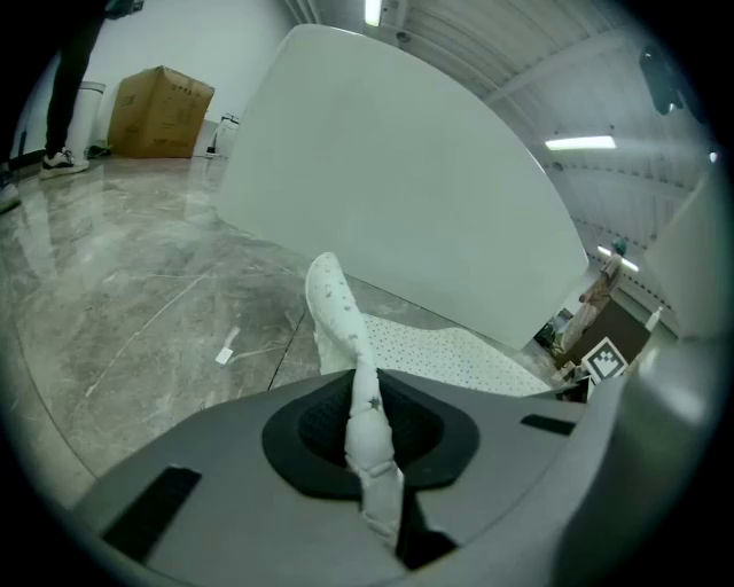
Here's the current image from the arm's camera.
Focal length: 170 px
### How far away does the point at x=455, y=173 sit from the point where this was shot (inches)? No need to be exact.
13 in

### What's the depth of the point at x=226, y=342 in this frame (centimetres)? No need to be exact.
16 cm

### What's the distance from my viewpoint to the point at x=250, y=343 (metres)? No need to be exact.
0.18 m

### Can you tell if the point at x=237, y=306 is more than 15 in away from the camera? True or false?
false

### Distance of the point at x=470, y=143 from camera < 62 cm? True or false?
true

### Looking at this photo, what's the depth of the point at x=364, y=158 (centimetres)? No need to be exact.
32 cm

